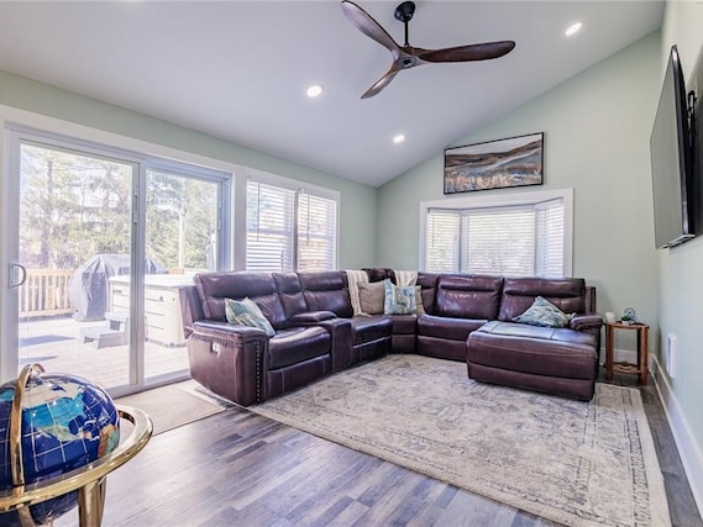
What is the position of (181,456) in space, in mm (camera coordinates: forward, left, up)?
(2247, 1038, -1171)

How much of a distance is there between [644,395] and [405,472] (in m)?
2.66

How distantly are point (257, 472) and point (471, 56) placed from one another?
3.21 meters

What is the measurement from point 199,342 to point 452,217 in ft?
13.5

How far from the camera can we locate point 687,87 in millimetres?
2511

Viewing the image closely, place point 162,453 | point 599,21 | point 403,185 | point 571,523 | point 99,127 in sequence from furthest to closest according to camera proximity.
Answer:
point 403,185, point 599,21, point 99,127, point 162,453, point 571,523

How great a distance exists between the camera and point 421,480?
6.70 ft

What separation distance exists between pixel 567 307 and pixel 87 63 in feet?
16.7

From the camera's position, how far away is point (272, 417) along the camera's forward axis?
110 inches

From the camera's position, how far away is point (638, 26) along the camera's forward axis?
4050 mm

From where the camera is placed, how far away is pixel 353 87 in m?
3.82

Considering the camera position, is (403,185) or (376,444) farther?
(403,185)

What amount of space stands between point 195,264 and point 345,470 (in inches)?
104

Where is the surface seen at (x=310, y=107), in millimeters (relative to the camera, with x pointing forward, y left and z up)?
(3950, 436, 1651)

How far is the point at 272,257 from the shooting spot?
15.5 feet

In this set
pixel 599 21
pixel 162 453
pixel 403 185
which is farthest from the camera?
pixel 403 185

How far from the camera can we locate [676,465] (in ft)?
7.27

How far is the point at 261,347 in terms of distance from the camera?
9.89 ft

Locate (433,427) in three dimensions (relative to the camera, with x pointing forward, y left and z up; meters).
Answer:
(2.66, -0.58, -1.16)

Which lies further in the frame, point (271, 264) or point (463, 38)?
point (271, 264)

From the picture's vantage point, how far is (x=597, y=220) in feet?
14.9

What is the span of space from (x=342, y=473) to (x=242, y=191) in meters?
3.16

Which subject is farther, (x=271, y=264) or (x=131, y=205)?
(x=271, y=264)
